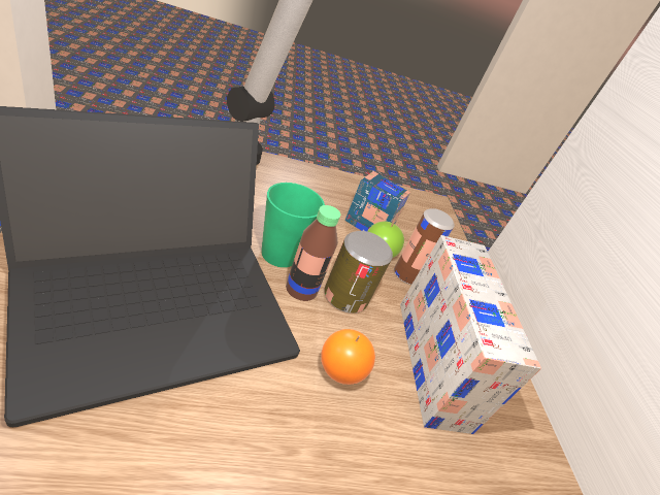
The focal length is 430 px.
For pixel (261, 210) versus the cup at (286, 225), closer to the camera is the cup at (286, 225).
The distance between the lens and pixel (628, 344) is 73.8 centimeters.
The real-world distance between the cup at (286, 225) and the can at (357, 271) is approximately 12.4 centimeters.
